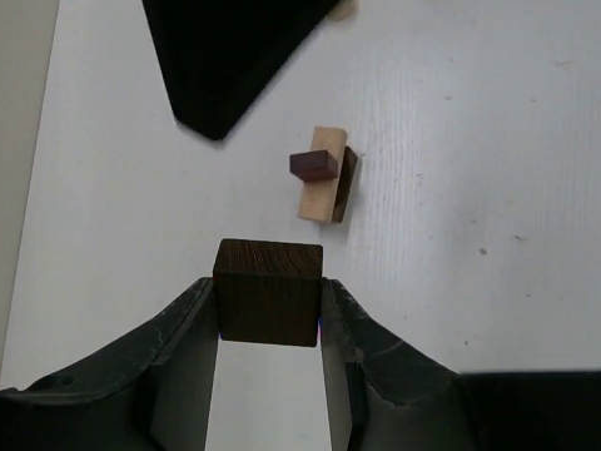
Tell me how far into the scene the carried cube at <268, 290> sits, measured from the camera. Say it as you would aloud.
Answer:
thirteen centimetres
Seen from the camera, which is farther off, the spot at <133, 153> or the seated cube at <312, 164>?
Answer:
the spot at <133, 153>
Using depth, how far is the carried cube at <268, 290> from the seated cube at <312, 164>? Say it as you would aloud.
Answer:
twenty-three centimetres
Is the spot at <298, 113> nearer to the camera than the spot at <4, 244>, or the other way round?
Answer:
the spot at <298, 113>
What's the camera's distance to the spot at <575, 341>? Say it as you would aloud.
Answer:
thirty-five centimetres
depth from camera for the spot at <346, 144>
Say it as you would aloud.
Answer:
forty centimetres
